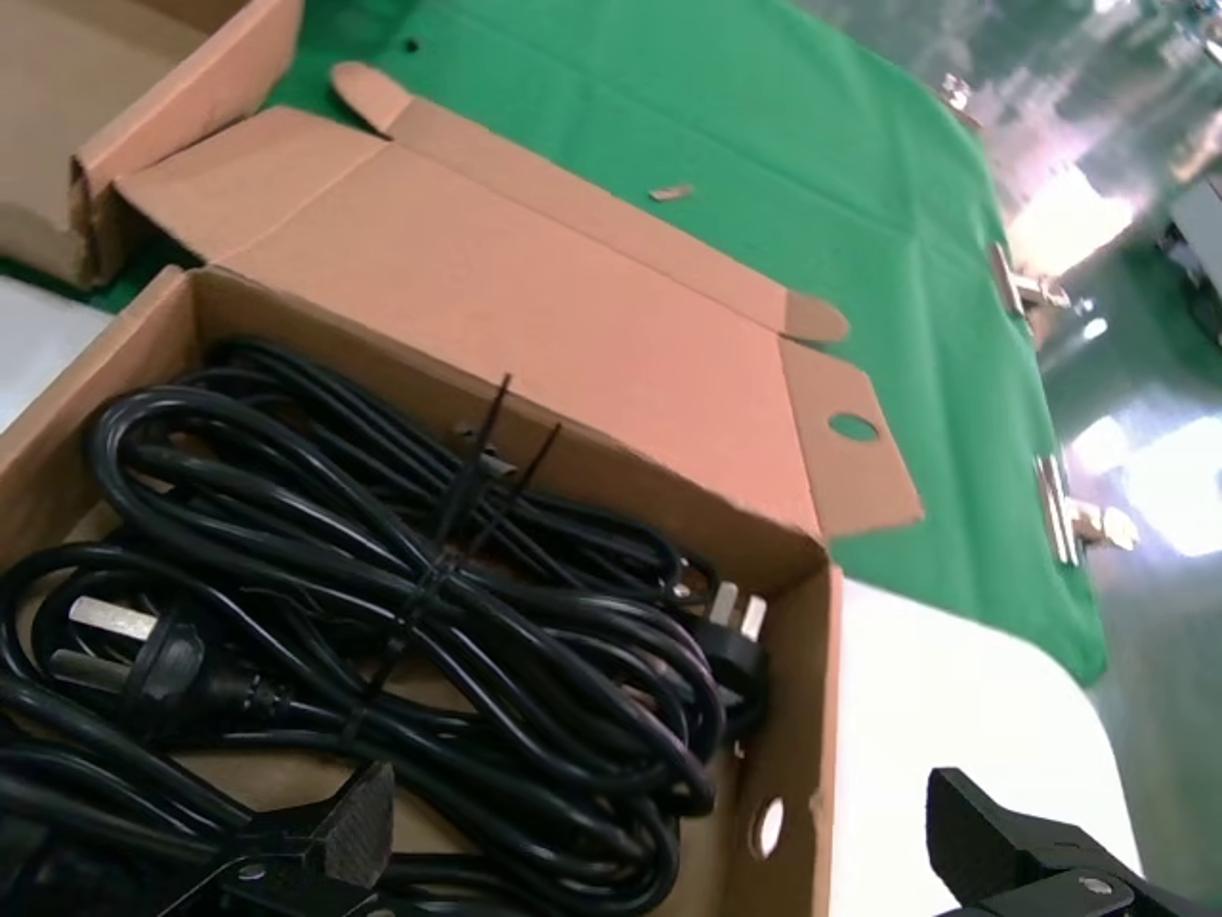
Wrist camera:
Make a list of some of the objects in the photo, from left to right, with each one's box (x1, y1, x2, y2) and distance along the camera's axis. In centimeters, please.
- open cardboard box: [0, 0, 302, 287]; 31.9 cm
- open cardboard box: [0, 99, 920, 917]; 29.9 cm
- black power cable: [0, 340, 726, 915]; 19.7 cm
- green cloth: [273, 0, 1106, 682]; 54.6 cm
- metal clip: [989, 243, 1071, 319]; 58.8 cm
- metal clip: [1035, 457, 1140, 565]; 46.5 cm

